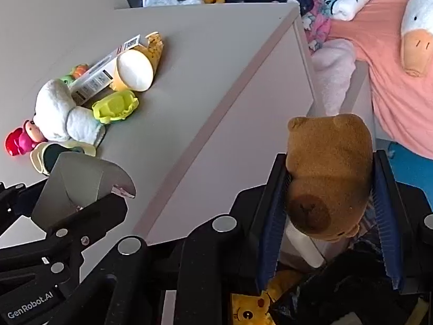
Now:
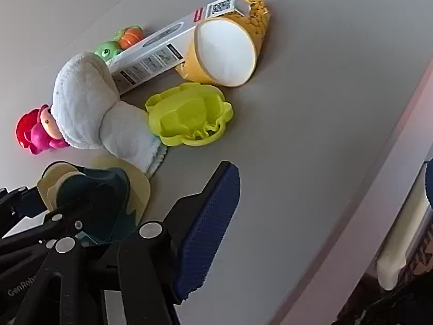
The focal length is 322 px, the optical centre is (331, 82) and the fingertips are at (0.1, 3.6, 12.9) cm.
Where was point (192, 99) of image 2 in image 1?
[116, 97]
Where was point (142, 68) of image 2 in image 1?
[89, 88]
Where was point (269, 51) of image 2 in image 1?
[164, 66]
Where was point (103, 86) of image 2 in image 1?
[66, 98]
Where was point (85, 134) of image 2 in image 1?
[58, 128]
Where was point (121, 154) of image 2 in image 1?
[79, 137]
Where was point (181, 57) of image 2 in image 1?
[111, 77]
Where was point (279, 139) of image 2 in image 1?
[163, 115]
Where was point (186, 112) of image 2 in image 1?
[113, 104]
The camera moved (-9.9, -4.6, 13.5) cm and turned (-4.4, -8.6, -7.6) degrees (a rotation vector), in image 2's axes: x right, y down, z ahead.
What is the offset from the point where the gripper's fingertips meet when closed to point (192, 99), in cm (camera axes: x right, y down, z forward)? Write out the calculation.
In image 1: (116, 97)
Lens distortion: too large to triangulate
Depth by eye: about 18.8 cm
Right of the camera: about -8.7 cm
Down from the camera: about 1.1 cm
From the fingertips = (right, down, depth) - fingertips = (-8.7, 1.1, 18.8) - (0.1, 3.6, 12.9) = (-8.8, -2.5, 5.9) cm
Between the fingers? no
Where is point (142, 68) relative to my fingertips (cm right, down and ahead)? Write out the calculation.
In image 1: (89, 88)
Lens distortion: too large to triangulate
Depth by eye: about 24.2 cm
Right of the camera: about -16.3 cm
Down from the camera: about -1.2 cm
From the fingertips = (right, down, depth) - fingertips = (-16.3, -1.2, 24.2) - (0.1, 3.6, 12.9) = (-16.4, -4.8, 11.3) cm
Between the fingers? no
